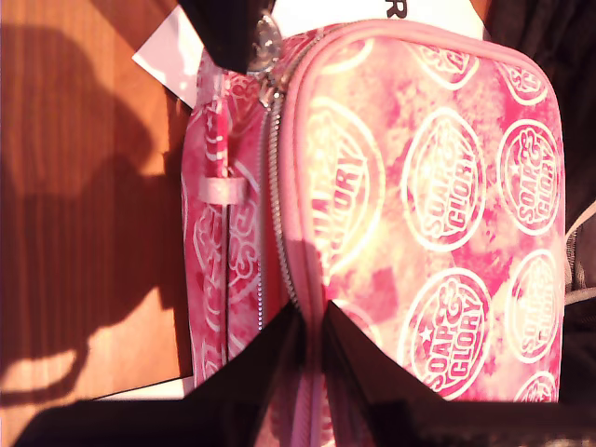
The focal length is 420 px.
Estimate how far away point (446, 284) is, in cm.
16.4
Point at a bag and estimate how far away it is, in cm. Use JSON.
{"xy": [377, 174], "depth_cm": 14.0}
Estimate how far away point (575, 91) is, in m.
0.361
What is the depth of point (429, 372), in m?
0.162
